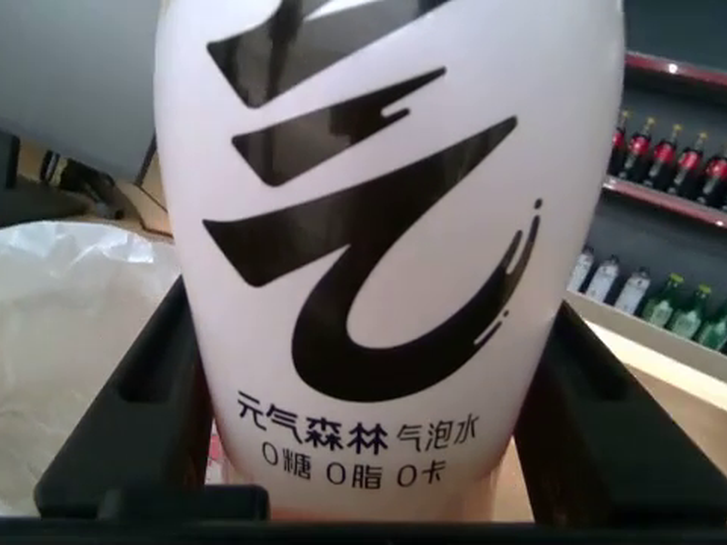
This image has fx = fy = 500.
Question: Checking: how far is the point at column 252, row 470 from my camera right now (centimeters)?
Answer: 8.7 centimeters

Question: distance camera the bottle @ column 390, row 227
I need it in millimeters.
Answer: 59 millimeters

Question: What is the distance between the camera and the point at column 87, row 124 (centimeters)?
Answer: 60.8 centimeters

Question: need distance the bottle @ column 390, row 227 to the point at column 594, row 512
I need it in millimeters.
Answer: 49 millimeters

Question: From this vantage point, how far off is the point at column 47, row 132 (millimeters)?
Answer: 615 millimeters

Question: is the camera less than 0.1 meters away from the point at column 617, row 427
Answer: yes

